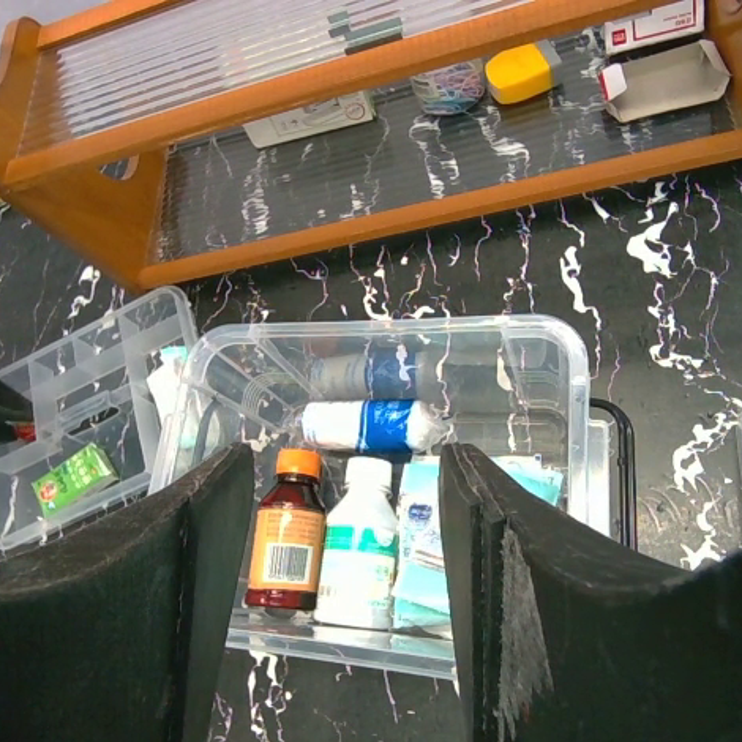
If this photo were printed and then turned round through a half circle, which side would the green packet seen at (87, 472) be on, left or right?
right
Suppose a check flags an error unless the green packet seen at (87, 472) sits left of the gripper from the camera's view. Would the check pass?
yes
